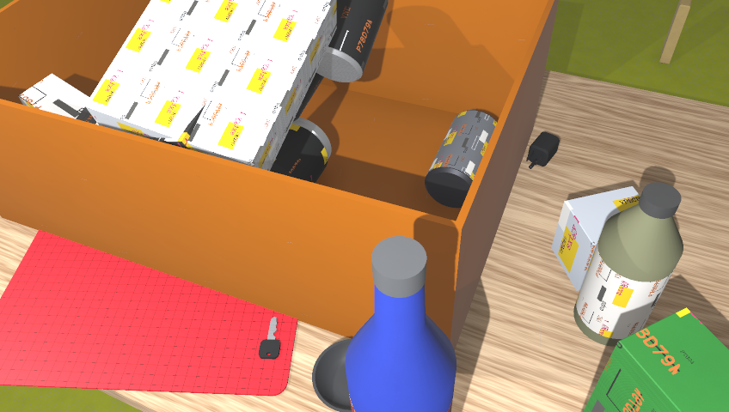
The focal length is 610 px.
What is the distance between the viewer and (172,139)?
21.36 inches

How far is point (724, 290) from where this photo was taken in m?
0.657

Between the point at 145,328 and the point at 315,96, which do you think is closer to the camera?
the point at 145,328

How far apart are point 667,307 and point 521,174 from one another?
24.0 centimetres

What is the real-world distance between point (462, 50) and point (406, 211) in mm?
412

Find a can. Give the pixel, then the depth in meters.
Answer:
(459, 157), 0.720 meters

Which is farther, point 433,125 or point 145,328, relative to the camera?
point 433,125

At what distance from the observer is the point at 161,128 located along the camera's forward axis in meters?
0.544

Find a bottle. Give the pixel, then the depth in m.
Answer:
(630,267), 0.529 m

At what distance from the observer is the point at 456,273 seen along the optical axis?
488 millimetres

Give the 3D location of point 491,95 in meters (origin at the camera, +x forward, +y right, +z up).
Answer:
(0.835, 0.174, 0.152)

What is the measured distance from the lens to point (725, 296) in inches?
25.66

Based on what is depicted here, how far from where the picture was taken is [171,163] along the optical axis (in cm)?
53.9

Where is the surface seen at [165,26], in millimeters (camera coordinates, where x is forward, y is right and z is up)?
(585, -192, 173)

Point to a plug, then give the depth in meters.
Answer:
(542, 149), 0.781 meters

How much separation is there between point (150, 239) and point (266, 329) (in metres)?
0.161

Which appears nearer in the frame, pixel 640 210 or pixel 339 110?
pixel 640 210

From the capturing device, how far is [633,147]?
0.817 m

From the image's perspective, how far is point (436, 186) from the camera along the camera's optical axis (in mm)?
734

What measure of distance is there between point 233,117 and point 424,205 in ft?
0.971
